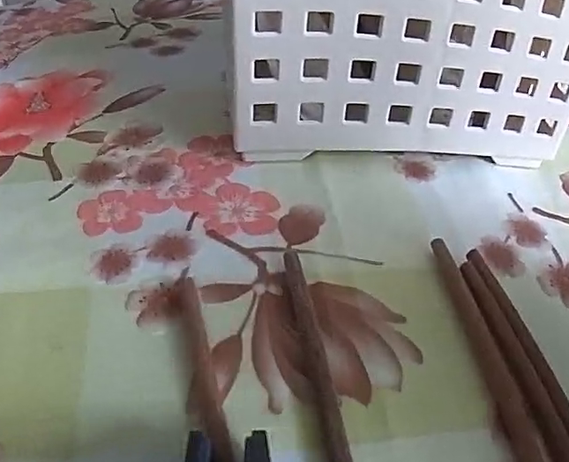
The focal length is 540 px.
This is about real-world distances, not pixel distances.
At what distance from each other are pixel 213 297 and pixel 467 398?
8.1 centimetres

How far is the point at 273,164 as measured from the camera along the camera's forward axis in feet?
0.694

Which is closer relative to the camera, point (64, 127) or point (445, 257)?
point (445, 257)

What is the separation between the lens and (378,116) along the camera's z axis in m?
0.201

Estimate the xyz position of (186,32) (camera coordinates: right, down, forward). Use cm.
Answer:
(-5.4, -11.9, 30.3)

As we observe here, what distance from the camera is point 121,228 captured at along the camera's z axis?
0.181 m

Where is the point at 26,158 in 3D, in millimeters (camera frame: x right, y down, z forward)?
(-106, -34, 210)

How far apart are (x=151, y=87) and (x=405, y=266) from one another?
0.497 ft

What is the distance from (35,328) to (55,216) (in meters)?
0.050

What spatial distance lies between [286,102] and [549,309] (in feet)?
0.380

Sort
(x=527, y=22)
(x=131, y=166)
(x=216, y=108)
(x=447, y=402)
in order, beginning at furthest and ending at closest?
(x=216, y=108) → (x=131, y=166) → (x=527, y=22) → (x=447, y=402)

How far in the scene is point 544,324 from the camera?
0.165m

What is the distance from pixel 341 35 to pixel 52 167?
122mm

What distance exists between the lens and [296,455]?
5.02 inches

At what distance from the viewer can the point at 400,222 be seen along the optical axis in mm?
193

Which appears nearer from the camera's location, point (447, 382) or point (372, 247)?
point (447, 382)

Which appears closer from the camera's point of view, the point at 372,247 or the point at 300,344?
the point at 300,344

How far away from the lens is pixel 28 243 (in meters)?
0.174

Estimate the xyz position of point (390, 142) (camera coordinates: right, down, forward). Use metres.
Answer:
(0.042, -0.035, 0.211)

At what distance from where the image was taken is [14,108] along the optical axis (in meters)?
0.239

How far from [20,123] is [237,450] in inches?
7.25

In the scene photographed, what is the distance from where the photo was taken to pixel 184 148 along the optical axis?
217 mm

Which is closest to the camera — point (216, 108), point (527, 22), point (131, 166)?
point (527, 22)
